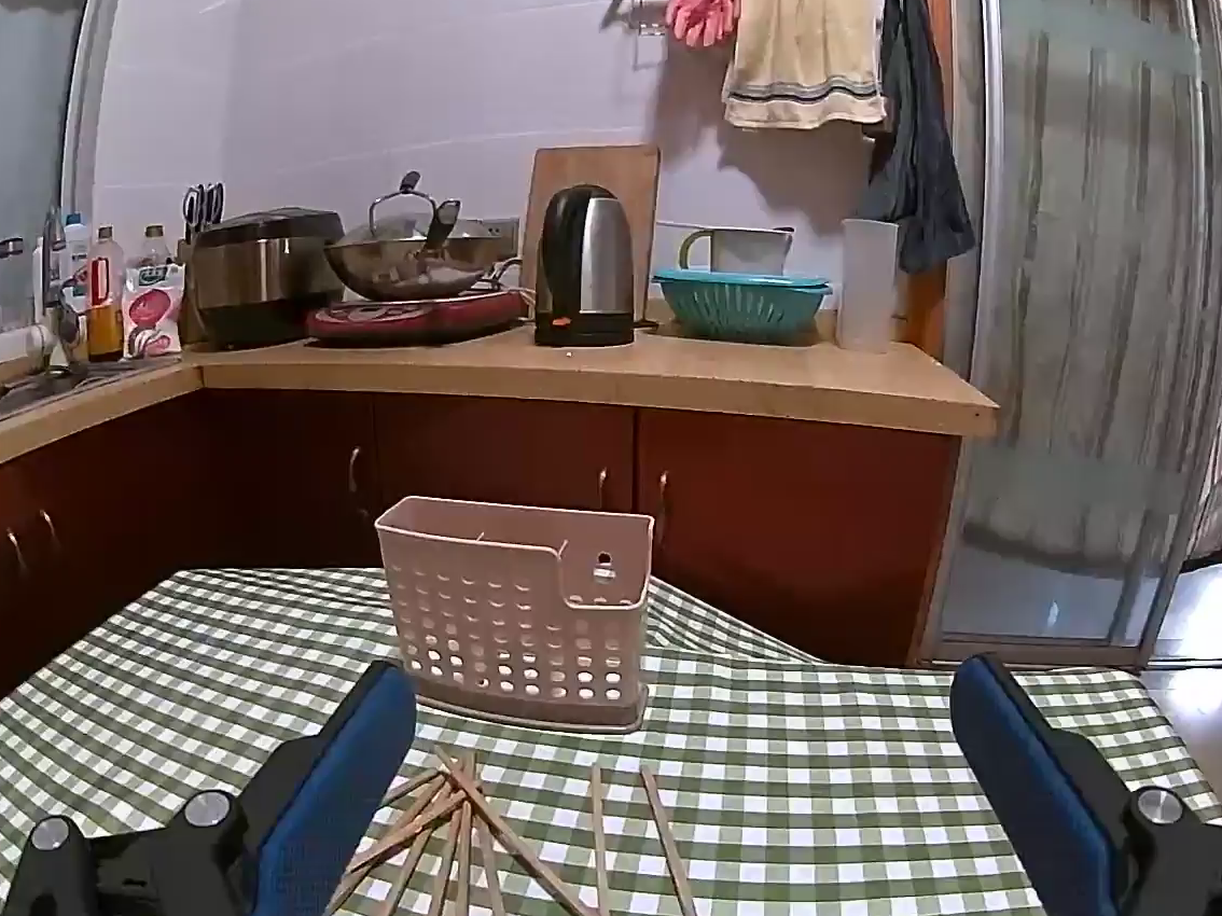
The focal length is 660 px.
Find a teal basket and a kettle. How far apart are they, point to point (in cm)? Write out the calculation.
Teal basket: at (712, 304), depth ≈ 99.9 cm
Kettle: at (586, 294), depth ≈ 89.0 cm
Gap in the image plane ≈ 18.1 cm
Depth gap = 99.9 − 89.0 = 10.9 cm
Straight-line distance = √(gap in the image plane² + depth gap²) = √(18.1² + 10.9²) = 21.1 cm
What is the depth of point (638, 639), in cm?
43.2
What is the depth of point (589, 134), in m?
1.192
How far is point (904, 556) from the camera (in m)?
0.773
